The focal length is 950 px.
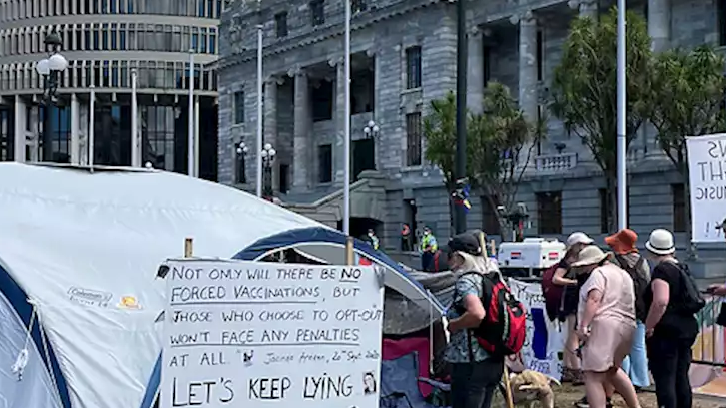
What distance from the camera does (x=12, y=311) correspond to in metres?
5.64

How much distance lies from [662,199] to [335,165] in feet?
83.5

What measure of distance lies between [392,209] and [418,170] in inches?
132

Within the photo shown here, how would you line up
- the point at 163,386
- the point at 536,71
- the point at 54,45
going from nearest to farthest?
the point at 163,386, the point at 54,45, the point at 536,71

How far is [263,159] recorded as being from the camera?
64.1 m

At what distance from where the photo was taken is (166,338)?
15.9ft

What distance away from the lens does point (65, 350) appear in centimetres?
558

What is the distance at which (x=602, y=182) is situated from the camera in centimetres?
4507

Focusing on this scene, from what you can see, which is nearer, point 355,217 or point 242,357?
point 242,357

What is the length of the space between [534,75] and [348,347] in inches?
1800

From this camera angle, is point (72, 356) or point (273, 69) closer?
point (72, 356)

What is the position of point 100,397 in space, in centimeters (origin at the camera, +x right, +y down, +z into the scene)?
(-158, 116, 559)

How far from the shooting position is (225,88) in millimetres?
72625

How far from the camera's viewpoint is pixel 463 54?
1329cm

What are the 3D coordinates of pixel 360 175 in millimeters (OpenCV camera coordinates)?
(-152, -1733, 58981)

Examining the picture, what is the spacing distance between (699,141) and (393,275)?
6048 millimetres

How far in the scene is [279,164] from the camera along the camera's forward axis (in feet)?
229

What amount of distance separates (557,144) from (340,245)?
41171 mm

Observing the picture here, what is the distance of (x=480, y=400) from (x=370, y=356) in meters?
1.74

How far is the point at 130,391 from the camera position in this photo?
18.9 ft

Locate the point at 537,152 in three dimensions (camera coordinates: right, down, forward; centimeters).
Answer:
(881, -258, 4860)

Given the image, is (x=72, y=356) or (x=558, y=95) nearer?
(x=72, y=356)

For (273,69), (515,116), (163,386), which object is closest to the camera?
(163,386)
